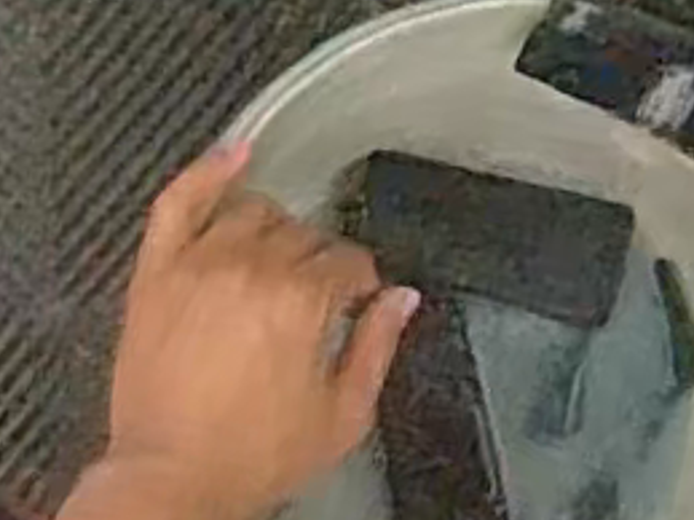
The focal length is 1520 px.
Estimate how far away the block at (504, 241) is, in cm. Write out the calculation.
Edges: (338, 204), (621, 273)
Real size ≈ 15.7 cm
Apparent size = √((621 − 338)² + (273 − 204)²) = 291 px
Distance from the camera = focal length × real size ÷ apparent size = 1520 × 15.7 ÷ 291 = 82.0 cm
